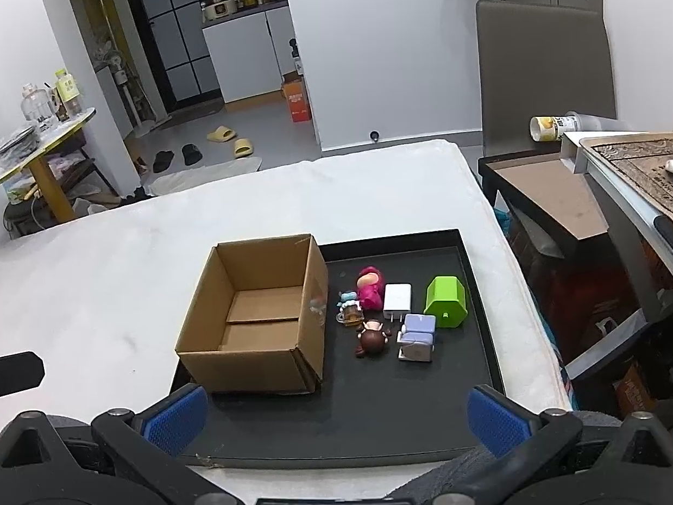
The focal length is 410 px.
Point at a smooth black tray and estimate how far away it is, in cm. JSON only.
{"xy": [379, 419], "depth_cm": 41.5}
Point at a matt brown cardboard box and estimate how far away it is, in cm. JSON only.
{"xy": [259, 322], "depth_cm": 53.4}
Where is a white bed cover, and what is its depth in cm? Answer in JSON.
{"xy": [107, 267], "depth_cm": 74.1}
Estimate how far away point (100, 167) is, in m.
1.66
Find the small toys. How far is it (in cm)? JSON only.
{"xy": [445, 301], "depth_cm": 45.5}
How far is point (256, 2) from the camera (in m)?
2.23
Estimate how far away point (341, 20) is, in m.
1.31
